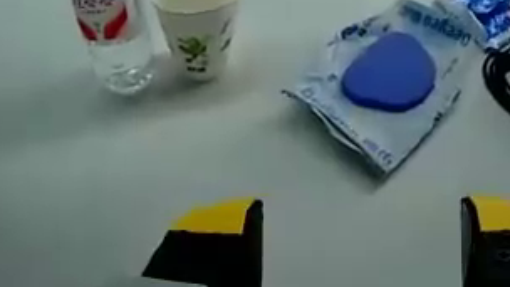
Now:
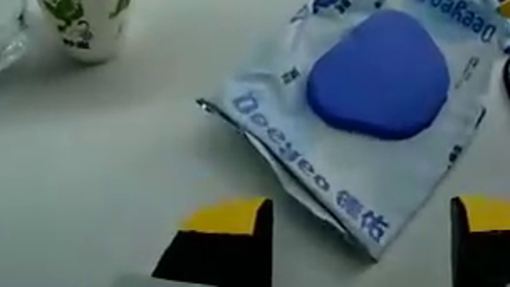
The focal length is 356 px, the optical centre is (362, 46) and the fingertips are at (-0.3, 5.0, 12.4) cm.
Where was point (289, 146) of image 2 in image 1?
[334, 114]
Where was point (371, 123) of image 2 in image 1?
[382, 102]
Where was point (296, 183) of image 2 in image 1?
[339, 132]
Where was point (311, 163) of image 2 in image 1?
[347, 123]
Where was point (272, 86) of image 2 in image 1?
[321, 83]
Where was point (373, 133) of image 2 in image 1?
[384, 108]
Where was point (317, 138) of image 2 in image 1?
[350, 110]
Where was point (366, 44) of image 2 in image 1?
[378, 55]
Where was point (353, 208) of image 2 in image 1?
[373, 147]
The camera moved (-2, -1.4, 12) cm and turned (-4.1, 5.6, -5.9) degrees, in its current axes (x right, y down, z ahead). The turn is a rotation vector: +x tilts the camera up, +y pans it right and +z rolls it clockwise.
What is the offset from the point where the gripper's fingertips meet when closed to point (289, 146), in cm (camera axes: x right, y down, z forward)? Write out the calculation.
In image 1: (334, 114)
Lens distortion: small
Without the rotation = (334, 114) rotated by (4.1, -5.6, 5.9) degrees = (294, 84)
Shift in y = 84 - 146 = -62 px
Pixels from centre = 84 - 46 = 38 px
Depth = (focal length × move down - pixels from centre × move ahead) / shift = (356 × (-1.4) - 38 × 12) / (-62) = (-498.4 - 456) / (-62) = -954.4 / (-62) = 15.4 cm
Right of the camera ≈ -3.3 cm
Down from the camera ≈ 4.5 cm
From the fingertips = (right, down, depth) - fingertips = (-3.3, 4.5, 15.4) - (-0.3, 5.0, 12.4) = (-3.0, -0.5, 3.0) cm
Between the fingers? no
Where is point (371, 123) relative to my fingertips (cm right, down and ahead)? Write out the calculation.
In image 1: (382, 102)
Lens distortion: small
Without the rotation = (382, 102) rotated by (4.1, -5.6, 5.9) degrees = (343, 76)
Shift in y = 76 - 123 = -47 px
Pixels from centre = 76 - 46 = 30 px
Depth = (focal length × move down - pixels from centre × move ahead) / shift = (356 × (-1.4) - 30 × 12) / (-47) = (-498.4 - 360) / (-47) = -858.4 / (-47) = 18.3 cm
Right of the camera = (x - centre x) × depth / focal length = (371 - 362) × 18.3 / 356 = 0.5 cm
Down from the camera = (y - centre y) × depth / focal length = (123 - 46) × 18.3 / 356 = 4.0 cm
From the fingertips = (right, down, depth) - fingertips = (0.5, 4.0, 18.3) - (-0.3, 5.0, 12.4) = (0.8, -1.0, 5.9) cm
Between the fingers? no
